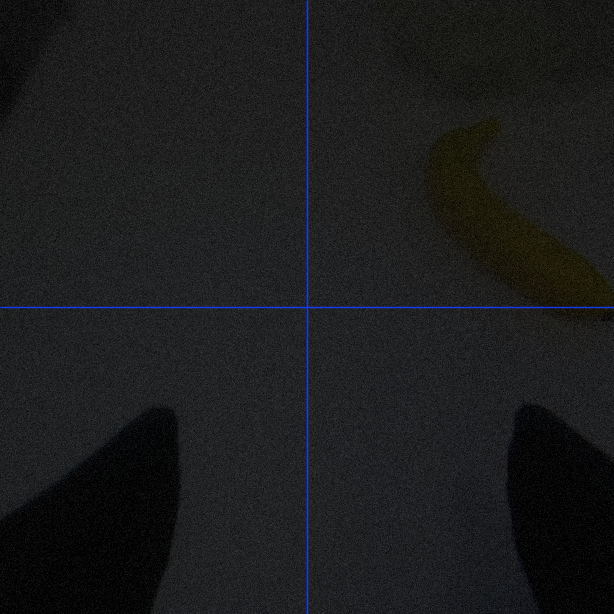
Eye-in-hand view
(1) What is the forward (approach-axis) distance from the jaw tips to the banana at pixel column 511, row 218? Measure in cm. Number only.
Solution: 30.6
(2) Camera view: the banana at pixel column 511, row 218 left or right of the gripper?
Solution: right
